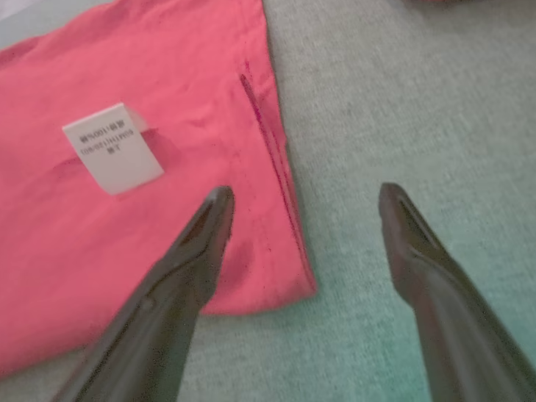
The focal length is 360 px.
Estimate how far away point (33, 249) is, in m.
0.161
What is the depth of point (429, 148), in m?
0.148
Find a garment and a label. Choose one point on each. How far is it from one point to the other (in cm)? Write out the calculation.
Garment: pixel (13, 166), depth: about 19.3 cm
Label: pixel (112, 148), depth: about 14.8 cm
Offset in the image plane: about 7.9 cm
Depth offset = 19.3 - 14.8 = 4.5 cm
Distance = sqrt(offset in the image plane^2 + depth offset^2) = sqrt(7.9^2 + 4.5^2) = 9.1 cm
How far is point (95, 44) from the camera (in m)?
0.237
